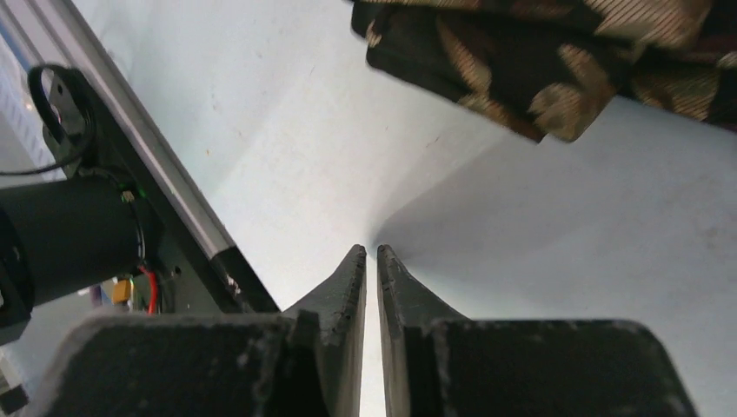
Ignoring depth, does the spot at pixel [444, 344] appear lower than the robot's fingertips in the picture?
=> Yes.
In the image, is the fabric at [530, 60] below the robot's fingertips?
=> No.
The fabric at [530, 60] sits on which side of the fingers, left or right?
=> That's right.
